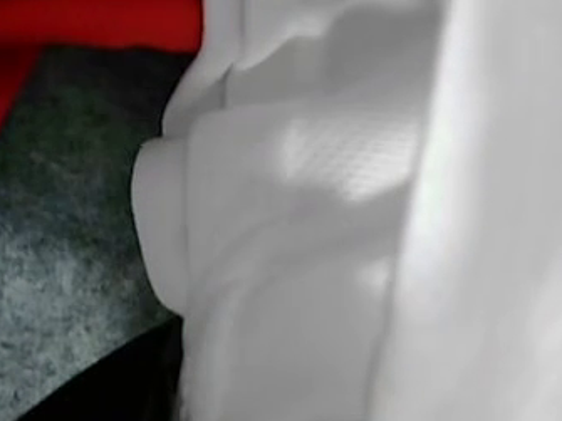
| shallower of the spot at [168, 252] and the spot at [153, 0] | the spot at [153, 0] |
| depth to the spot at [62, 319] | 13 cm |
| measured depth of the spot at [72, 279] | 13 cm |
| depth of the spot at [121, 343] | 13 cm |
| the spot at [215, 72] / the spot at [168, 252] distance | 3 cm |
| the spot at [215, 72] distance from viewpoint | 13 cm |
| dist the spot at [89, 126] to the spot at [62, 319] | 3 cm |
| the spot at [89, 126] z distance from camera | 12 cm |
